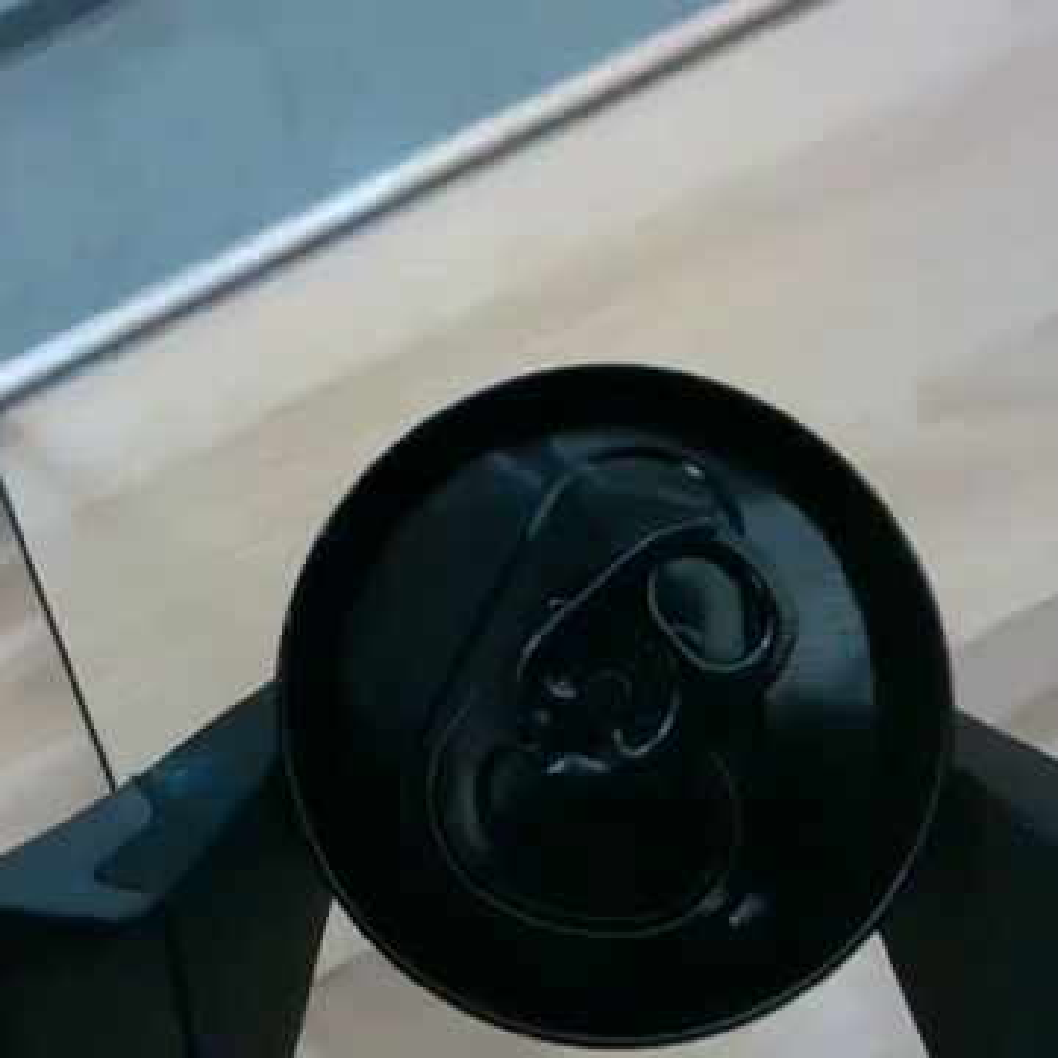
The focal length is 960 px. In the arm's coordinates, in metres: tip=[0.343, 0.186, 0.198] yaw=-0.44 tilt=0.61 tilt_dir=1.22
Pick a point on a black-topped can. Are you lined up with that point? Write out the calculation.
Black-topped can: at (612, 700)
Spot straight below the gripper: (590, 703)
Gap right in the image ≈ 0.002 m
Gap up in the image ≈ -0.002 m
Image right, in the arm's axes = (cos(yaw), sin(yaw)) = (cos(-0.44), sin(-0.44)) = (0.905, -0.426)
Image up, in the arm's axes = (-sin(yaw), cos(yaw)) = (0.426, 0.905)
Move = gap right × image right + gap up × image up = 0.002 × (0.905, -0.426) + (-0.002) × (0.426, 0.905) = (0.001, -0.003) m
New position = tip + move = (0.343, 0.186) + (0.001, -0.003) = (0.344, 0.183) m
Length of the move = √(0.001² + (-0.003)²) = 0.003 m
Lined up (within 0.02 m)? 0.003 < 0.02, so yes
